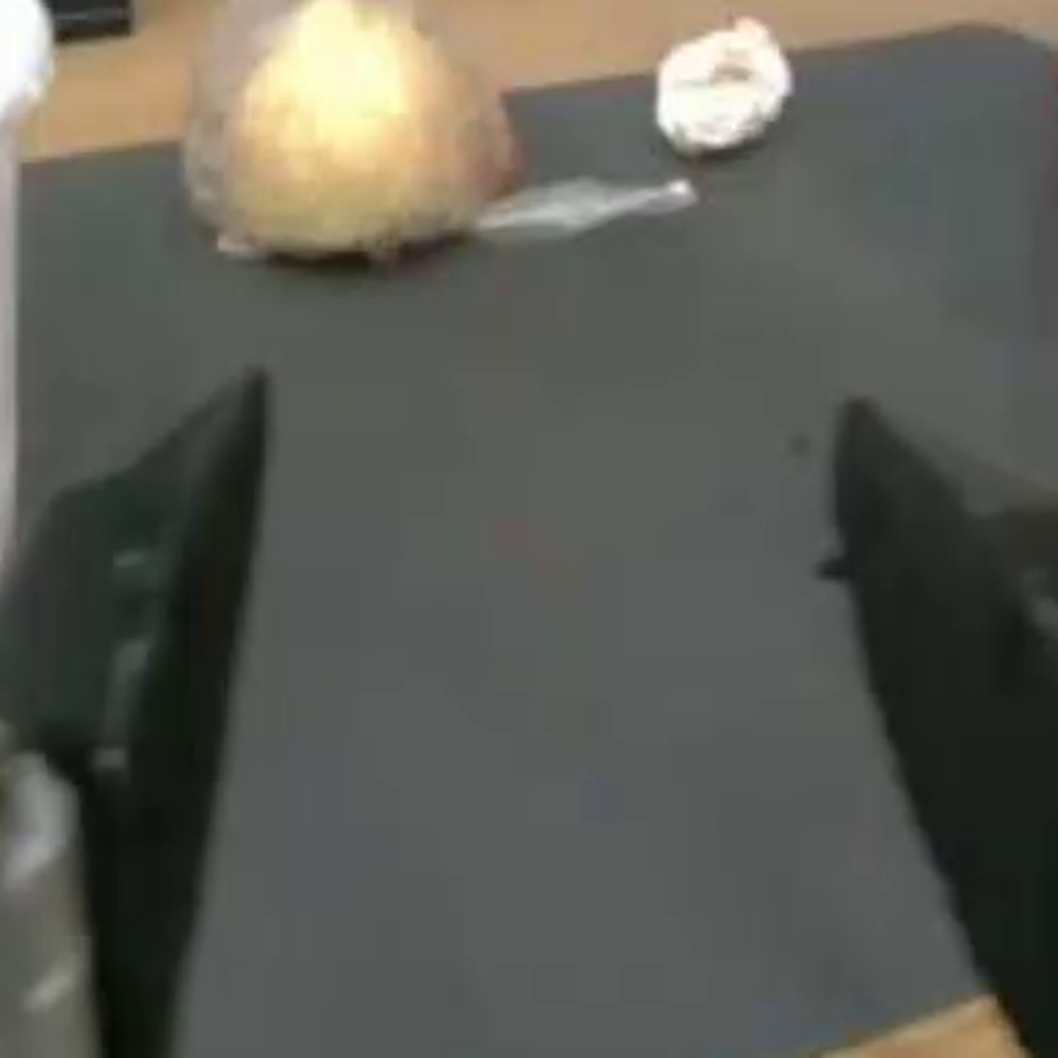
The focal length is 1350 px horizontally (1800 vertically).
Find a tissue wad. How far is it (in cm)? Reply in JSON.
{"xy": [725, 84], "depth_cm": 49.0}
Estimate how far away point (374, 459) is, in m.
0.323
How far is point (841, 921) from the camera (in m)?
0.213
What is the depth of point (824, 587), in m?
0.280
